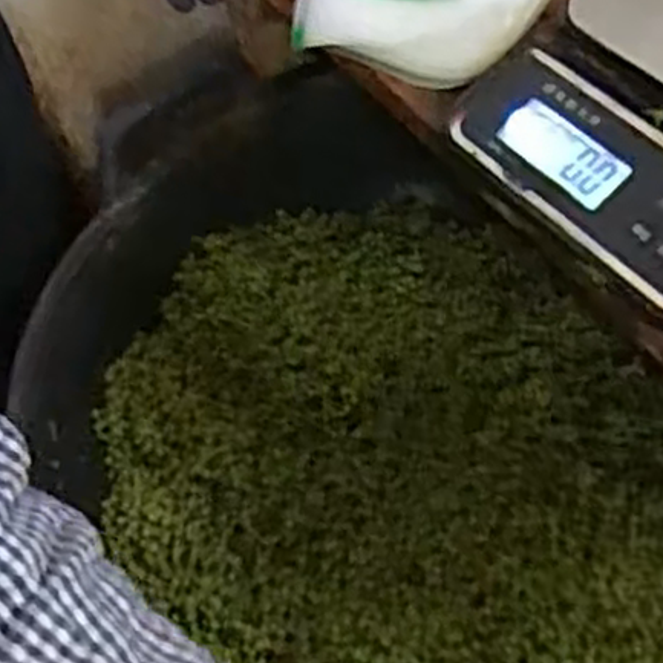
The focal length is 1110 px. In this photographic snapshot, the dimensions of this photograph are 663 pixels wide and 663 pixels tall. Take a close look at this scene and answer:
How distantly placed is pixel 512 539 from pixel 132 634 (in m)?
0.34

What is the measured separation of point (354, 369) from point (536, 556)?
16.4cm

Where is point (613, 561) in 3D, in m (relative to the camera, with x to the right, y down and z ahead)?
(0.142, 0.114, 0.579)

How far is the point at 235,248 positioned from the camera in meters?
0.72

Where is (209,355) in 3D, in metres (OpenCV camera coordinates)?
(-0.076, 0.014, 0.691)

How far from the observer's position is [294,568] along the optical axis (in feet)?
2.12

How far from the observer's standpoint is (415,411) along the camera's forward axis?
27.20 inches

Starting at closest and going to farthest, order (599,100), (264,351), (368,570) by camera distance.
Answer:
1. (599,100)
2. (368,570)
3. (264,351)

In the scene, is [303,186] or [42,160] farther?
[303,186]

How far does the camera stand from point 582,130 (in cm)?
49.5

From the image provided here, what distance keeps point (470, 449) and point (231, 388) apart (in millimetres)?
149

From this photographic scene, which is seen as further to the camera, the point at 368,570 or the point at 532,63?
the point at 368,570

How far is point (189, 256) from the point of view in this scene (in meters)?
0.72

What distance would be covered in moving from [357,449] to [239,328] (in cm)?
10.5

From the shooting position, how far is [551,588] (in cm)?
57.5

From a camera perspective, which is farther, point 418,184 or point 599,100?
point 418,184

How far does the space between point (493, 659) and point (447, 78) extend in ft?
0.93

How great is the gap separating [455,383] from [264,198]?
177 mm

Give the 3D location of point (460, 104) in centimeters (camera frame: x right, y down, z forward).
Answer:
(6.1, -10.7, 51.9)

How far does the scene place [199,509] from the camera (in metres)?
0.65

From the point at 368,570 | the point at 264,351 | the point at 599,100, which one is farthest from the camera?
the point at 264,351

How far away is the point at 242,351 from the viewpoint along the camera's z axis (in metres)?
0.69

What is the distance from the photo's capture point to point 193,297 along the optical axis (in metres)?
0.70
